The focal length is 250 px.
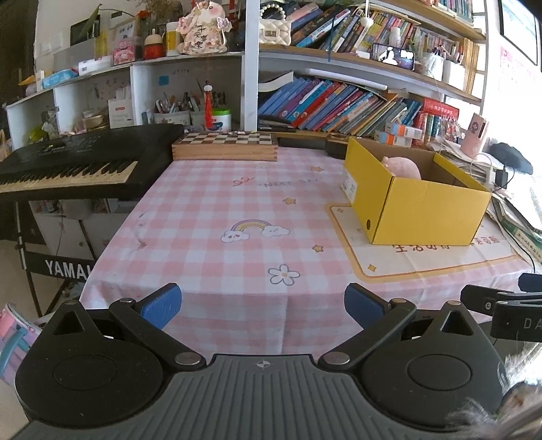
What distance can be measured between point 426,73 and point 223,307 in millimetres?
895

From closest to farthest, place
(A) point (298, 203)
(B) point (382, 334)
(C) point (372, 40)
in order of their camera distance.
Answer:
(B) point (382, 334) → (A) point (298, 203) → (C) point (372, 40)

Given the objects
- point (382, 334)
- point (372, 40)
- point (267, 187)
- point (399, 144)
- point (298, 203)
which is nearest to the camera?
point (382, 334)

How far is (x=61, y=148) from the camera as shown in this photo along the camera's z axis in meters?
0.640

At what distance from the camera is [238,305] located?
0.284m

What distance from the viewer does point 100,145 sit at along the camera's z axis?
0.628 meters

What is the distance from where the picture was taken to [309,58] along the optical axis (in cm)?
69.1

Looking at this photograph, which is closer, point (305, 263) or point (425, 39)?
point (305, 263)

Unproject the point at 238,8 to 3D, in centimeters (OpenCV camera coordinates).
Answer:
(-6.9, -65.2, 55.2)

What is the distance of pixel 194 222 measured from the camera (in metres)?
0.395

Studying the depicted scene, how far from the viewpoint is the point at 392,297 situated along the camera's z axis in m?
0.288

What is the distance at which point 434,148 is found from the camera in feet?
2.254

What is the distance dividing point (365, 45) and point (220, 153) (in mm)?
612

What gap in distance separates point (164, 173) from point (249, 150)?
0.714 ft

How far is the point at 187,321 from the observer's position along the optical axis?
11.58 inches

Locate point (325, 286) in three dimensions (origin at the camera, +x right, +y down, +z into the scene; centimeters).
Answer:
(7.6, 7.3, 29.2)

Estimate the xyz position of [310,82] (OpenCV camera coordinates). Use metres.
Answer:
(0.160, -0.467, 0.721)

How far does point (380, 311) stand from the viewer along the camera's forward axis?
92mm

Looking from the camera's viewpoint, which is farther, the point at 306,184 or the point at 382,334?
the point at 306,184

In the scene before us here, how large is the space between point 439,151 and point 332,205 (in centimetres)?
55.1

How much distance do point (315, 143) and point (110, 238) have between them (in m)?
0.974

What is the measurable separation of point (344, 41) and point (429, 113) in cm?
43.6

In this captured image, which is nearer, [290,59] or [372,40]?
[372,40]
